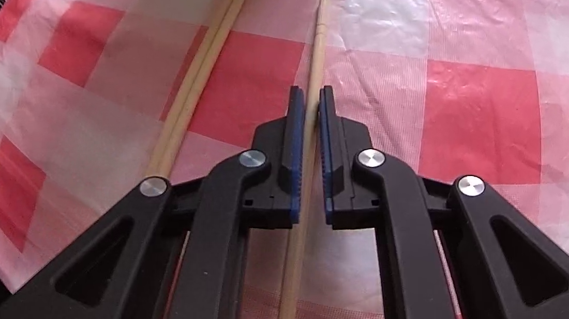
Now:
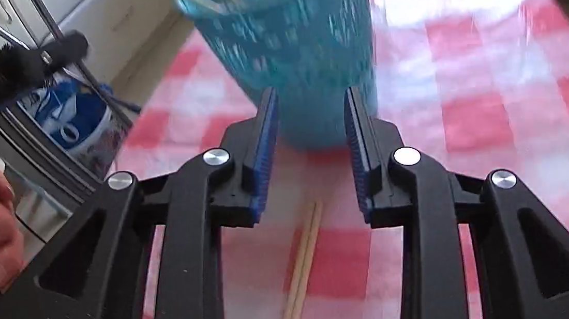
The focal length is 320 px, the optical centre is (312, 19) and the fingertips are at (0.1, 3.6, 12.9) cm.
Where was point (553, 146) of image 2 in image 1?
[565, 9]
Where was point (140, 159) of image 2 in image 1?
out of view
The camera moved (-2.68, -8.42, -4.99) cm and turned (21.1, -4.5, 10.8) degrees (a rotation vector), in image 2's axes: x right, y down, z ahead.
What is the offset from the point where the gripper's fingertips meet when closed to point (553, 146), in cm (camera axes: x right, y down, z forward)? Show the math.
In image 1: (565, 9)
Lens distortion: too large to triangulate
Estimated depth ≈ 17.9 cm
Right of the camera ≈ 18.6 cm
Down from the camera ≈ 9.8 cm
Offset = (right, down, depth) - fingertips = (18.6, 9.8, 17.9) - (0.1, 3.6, 12.9) = (18.5, 6.2, 5.0) cm
Would the fingertips close on that exact spot? no
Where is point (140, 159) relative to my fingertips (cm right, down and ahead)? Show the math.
In image 1: out of view, so can't triangulate
Estimated depth ≈ 28.5 cm
Right of the camera ≈ -18.6 cm
Down from the camera ≈ 15.2 cm
Offset = (right, down, depth) - fingertips = (-18.6, 15.2, 28.5) - (0.1, 3.6, 12.9) = (-18.7, 11.6, 15.6) cm
Would the fingertips close on that exact spot? no
